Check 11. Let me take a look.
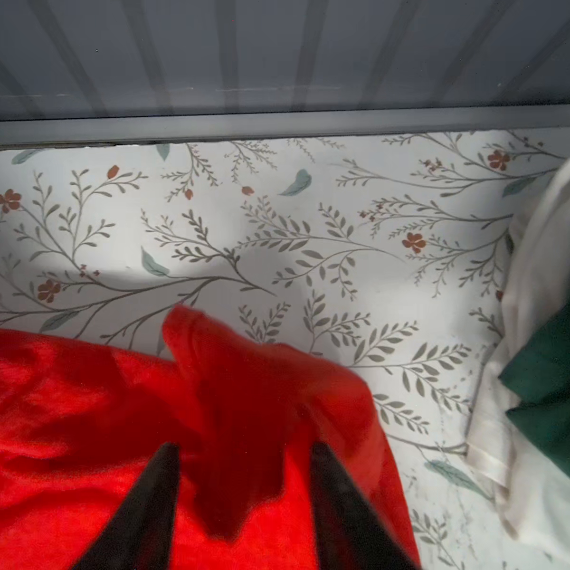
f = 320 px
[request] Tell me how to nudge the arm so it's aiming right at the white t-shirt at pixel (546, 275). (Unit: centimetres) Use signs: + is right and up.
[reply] 17.6, 0.5
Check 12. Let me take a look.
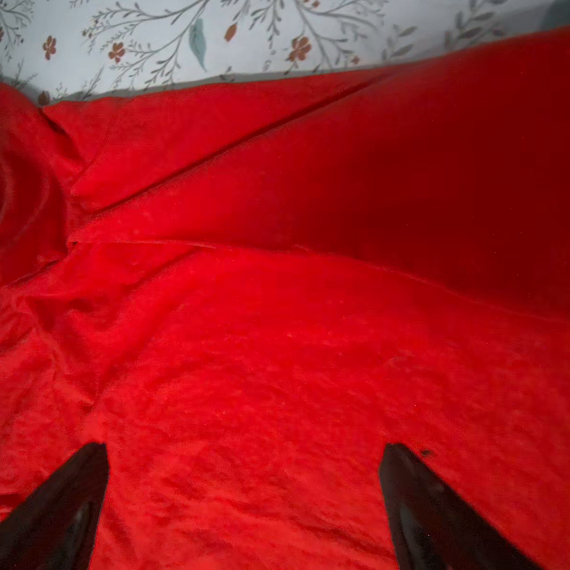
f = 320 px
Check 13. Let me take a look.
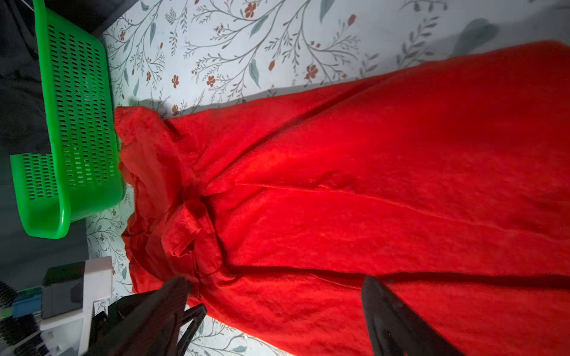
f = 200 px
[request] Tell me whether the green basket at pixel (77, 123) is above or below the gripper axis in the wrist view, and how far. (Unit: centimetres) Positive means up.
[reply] 1.0
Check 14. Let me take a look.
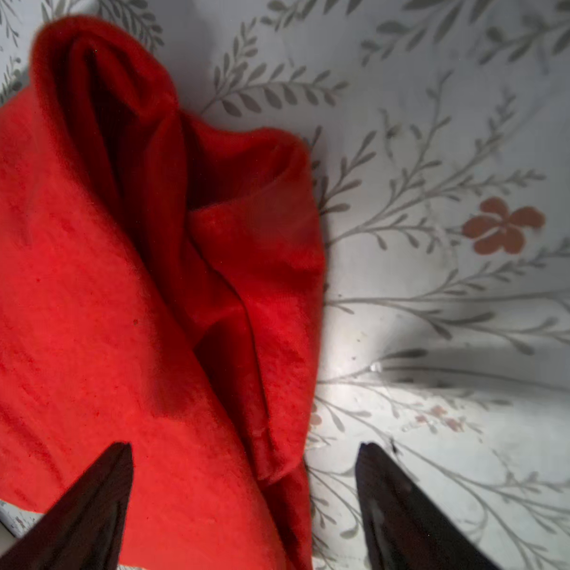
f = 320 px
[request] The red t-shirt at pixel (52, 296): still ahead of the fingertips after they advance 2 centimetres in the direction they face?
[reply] Yes
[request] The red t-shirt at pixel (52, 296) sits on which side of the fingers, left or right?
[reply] left
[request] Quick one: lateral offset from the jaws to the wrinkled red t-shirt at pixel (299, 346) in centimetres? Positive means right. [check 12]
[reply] 3.2
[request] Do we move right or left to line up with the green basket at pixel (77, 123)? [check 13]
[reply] left
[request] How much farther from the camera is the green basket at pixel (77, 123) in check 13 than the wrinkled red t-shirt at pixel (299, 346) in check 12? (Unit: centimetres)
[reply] 14.3
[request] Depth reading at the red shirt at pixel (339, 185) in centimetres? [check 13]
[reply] 18.2
